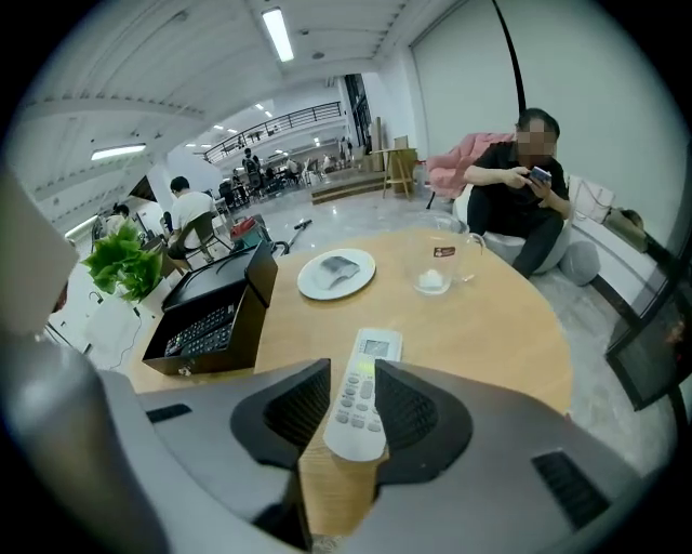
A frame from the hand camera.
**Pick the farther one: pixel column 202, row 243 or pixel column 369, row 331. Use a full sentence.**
Between pixel column 202, row 243 and pixel column 369, row 331, the one lying at greater depth is pixel column 202, row 243.

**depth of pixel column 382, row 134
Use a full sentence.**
The camera's distance to pixel column 382, row 134 comes out to 295.4 centimetres.

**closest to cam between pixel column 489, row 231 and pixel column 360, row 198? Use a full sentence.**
Of pixel column 489, row 231 and pixel column 360, row 198, the camera is closer to pixel column 489, row 231.

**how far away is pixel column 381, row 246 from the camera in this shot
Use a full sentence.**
The depth of pixel column 381, row 246 is 36.4 centimetres.

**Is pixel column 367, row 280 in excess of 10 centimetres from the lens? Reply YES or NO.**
YES

